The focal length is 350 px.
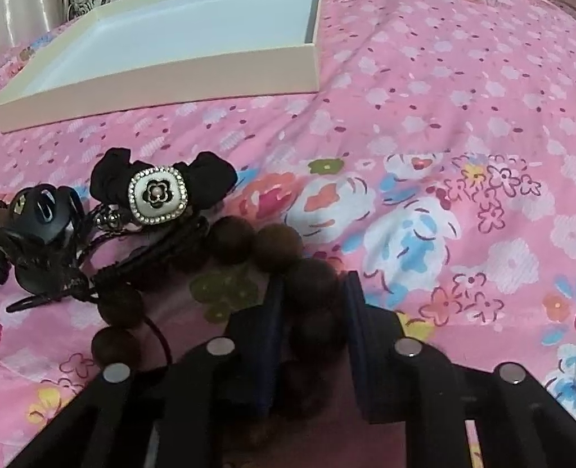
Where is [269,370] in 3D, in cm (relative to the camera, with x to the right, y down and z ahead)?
(-0.5, 3.2, 7.7)

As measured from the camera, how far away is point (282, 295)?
0.109 m

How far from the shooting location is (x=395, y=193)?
14.7 cm

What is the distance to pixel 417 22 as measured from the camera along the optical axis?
235 millimetres

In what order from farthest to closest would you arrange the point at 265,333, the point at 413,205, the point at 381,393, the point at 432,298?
the point at 413,205
the point at 432,298
the point at 265,333
the point at 381,393

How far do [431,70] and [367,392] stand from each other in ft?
0.685

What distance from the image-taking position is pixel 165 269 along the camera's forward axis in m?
0.139

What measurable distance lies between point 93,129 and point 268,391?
232 millimetres

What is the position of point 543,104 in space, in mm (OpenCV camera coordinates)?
(163, -78, 165)

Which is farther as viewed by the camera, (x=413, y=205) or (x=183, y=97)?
(x=183, y=97)

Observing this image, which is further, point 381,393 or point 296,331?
point 296,331

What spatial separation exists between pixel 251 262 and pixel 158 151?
0.101 meters

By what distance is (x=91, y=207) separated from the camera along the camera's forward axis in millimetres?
172

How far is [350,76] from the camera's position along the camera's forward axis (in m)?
0.203

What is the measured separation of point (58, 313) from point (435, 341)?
16.1cm

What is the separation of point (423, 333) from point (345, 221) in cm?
5.6

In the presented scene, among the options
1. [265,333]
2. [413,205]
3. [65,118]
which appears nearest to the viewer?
[265,333]

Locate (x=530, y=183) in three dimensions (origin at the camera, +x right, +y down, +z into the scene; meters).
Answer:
(0.118, -0.021, 0.138)

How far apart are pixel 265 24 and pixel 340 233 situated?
0.791 feet

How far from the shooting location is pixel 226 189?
14.0 centimetres

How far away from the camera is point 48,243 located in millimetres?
135

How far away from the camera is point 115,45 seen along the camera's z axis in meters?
0.317

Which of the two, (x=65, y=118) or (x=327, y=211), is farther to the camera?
(x=65, y=118)
